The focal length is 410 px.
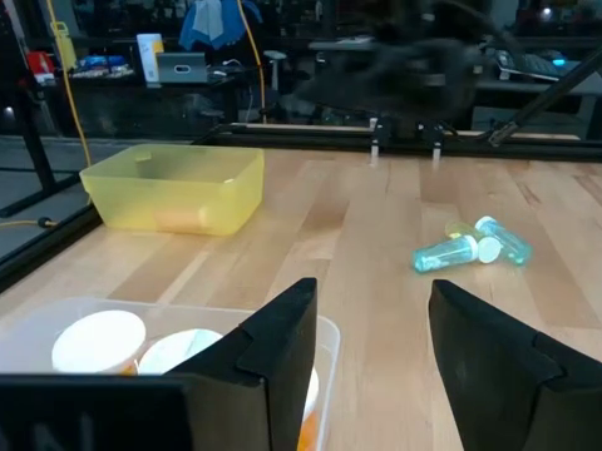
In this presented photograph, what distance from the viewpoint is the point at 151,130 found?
3.535m

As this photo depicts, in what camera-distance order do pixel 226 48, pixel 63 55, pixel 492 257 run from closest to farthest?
1. pixel 492 257
2. pixel 63 55
3. pixel 226 48

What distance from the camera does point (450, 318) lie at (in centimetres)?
8.6

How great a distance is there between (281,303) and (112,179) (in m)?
0.455

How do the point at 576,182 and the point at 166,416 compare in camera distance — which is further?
the point at 576,182

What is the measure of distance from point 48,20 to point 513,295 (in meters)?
3.115

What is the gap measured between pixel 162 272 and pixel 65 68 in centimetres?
244.7

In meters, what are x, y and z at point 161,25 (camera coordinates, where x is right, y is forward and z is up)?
(-1.100, 3.327, 1.586)

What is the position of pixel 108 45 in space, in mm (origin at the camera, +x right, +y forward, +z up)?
(-1159, 2569, 1091)

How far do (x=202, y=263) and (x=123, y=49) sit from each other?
2.463 m

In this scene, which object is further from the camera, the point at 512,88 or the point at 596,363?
the point at 512,88

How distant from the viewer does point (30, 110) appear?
118.64 inches

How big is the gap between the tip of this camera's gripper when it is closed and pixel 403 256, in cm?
35.3

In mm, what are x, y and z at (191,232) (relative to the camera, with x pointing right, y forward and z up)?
(-132, 510, -9)

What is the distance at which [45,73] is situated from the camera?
2.447 metres

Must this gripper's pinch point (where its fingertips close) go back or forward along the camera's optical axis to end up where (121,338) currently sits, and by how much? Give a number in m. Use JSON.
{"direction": "forward", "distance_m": 0.134}

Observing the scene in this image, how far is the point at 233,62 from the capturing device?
2.756 metres

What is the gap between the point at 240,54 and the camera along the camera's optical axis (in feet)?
10.109

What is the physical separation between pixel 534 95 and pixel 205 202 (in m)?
1.005

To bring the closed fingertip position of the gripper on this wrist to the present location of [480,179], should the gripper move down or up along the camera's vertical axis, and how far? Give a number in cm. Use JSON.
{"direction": "up", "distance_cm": 9.6}

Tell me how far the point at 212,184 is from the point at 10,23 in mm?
2619

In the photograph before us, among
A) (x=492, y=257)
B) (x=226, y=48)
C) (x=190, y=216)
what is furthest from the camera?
(x=226, y=48)

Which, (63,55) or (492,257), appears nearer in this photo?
(492,257)

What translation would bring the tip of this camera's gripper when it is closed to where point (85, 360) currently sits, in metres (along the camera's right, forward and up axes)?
(-0.135, 0.120, -0.053)

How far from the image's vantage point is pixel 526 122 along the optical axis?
0.725 meters

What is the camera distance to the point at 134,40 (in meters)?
2.306

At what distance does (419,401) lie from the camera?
0.907 feet
